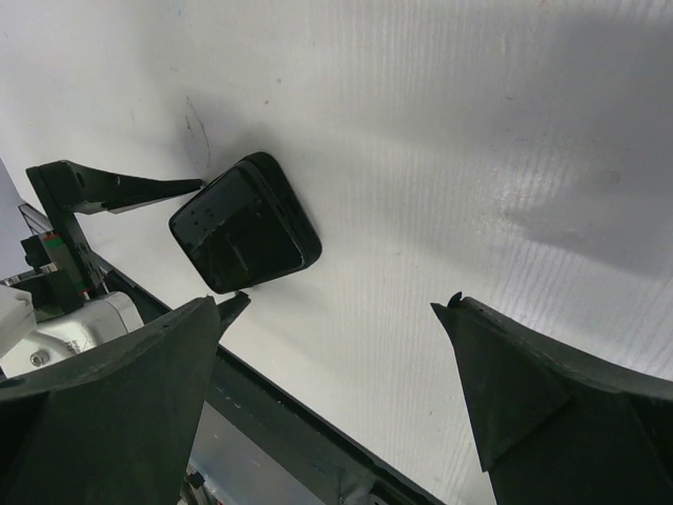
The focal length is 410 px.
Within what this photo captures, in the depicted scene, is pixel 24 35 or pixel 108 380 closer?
pixel 108 380

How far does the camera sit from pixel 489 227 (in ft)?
0.564

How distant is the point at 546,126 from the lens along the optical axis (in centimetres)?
14.1

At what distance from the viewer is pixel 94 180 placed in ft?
0.690

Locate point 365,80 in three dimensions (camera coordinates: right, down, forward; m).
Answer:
(0.012, -0.076, 0.177)

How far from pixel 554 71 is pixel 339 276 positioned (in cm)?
15.4

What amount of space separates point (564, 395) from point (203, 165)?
269 millimetres

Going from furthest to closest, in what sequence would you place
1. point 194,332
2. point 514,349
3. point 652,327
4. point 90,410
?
1. point 652,327
2. point 194,332
3. point 514,349
4. point 90,410

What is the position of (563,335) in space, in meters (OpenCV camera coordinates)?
(0.096, 0.034, 0.173)

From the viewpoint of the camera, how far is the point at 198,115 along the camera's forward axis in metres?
0.266

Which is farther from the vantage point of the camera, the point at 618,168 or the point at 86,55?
the point at 86,55

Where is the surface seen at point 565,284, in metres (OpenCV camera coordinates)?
(0.091, 0.012, 0.162)

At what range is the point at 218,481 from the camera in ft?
2.480

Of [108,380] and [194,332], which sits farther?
[194,332]

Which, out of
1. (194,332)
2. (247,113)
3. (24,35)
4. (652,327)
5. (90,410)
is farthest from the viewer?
(24,35)

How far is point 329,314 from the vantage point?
273 millimetres

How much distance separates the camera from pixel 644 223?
136 millimetres

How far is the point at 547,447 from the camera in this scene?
0.081m

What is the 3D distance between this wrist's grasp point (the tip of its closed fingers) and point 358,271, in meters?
0.088

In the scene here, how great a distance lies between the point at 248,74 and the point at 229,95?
0.023 metres

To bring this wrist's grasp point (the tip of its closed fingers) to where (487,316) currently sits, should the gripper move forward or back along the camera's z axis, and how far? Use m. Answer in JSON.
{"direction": "back", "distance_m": 0.032}

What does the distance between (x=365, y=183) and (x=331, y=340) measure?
0.128 m

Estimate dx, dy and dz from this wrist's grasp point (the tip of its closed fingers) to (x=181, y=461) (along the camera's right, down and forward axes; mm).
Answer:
(-42, 40, -36)

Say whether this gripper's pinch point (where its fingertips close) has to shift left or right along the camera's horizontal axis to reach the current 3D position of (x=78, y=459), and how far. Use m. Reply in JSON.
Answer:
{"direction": "left", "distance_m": 0.042}

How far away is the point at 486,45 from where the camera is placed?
14.1 cm

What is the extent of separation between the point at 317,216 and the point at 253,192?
0.040 meters

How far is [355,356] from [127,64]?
0.262 m
